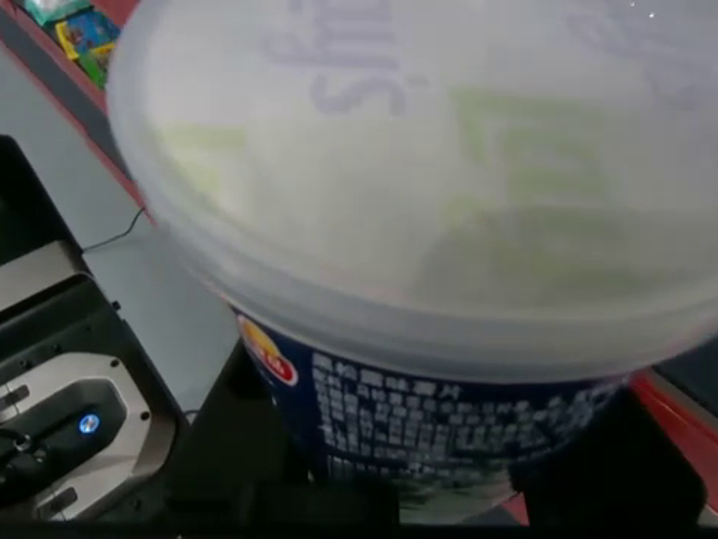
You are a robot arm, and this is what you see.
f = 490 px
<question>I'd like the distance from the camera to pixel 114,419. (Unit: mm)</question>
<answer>approx. 418mm</answer>
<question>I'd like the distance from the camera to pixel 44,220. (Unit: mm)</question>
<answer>approx. 508mm</answer>
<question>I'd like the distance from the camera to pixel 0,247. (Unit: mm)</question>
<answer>approx. 486mm</answer>
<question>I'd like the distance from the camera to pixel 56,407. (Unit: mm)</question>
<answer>approx. 418mm</answer>
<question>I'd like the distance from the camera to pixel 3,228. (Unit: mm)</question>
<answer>approx. 501mm</answer>
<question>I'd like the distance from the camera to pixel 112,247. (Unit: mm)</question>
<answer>approx. 1483mm</answer>
